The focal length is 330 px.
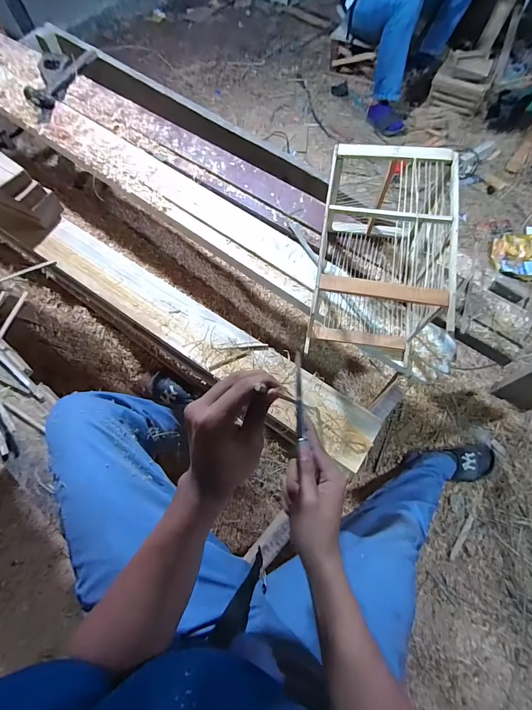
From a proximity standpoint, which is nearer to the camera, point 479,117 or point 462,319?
point 462,319

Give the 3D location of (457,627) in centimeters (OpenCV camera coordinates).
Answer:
(55.8, 79.7, 96.9)

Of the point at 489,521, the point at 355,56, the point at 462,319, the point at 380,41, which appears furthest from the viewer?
the point at 355,56

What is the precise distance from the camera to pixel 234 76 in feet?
7.06

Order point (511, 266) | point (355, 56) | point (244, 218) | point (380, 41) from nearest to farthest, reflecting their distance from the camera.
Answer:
point (244, 218) → point (511, 266) → point (380, 41) → point (355, 56)

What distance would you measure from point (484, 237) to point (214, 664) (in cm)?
179.6

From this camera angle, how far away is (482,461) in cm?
109.8

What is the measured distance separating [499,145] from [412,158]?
161.5cm

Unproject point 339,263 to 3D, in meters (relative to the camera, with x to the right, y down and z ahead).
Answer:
(0.176, -0.219, 0.792)

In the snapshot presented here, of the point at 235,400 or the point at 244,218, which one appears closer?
the point at 235,400

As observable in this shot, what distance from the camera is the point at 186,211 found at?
902 millimetres

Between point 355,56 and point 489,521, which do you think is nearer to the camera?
point 489,521

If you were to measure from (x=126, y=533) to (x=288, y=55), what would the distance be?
2862 millimetres

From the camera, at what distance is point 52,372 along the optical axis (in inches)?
45.48

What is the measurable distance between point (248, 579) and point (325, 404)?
31.2 cm

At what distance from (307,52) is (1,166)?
228.2 centimetres

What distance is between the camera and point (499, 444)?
1.12 m

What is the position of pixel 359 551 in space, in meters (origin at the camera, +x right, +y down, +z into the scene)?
(0.166, 0.351, 0.593)

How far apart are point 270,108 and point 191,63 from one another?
72.1cm

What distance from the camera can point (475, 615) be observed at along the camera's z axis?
981 mm

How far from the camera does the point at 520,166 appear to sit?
165.4cm

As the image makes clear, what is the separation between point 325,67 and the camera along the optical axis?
2095 mm

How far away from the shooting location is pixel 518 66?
182.9cm
